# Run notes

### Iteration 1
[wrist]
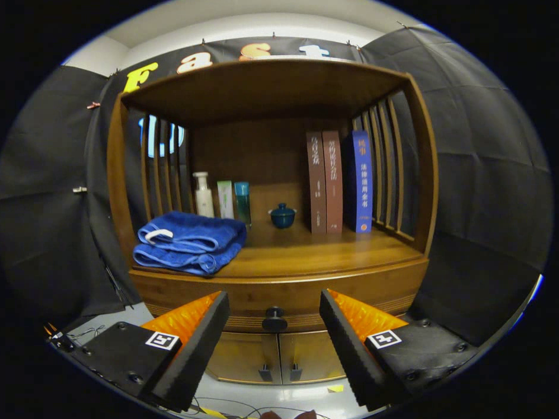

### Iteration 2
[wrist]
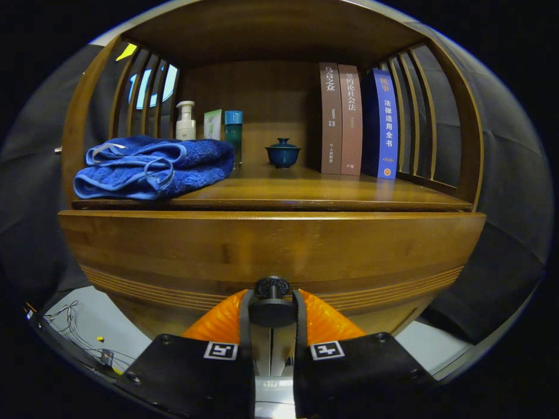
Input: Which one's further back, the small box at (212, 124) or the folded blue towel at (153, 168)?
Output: the small box
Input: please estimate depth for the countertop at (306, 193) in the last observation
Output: 169 mm
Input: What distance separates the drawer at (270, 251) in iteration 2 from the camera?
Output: 136 mm
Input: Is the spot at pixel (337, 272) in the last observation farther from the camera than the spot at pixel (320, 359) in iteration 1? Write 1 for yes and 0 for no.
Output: 0
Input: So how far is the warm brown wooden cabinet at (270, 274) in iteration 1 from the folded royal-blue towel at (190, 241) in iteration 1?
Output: 146 mm
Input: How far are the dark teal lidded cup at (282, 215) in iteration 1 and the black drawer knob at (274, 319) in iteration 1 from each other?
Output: 304 mm
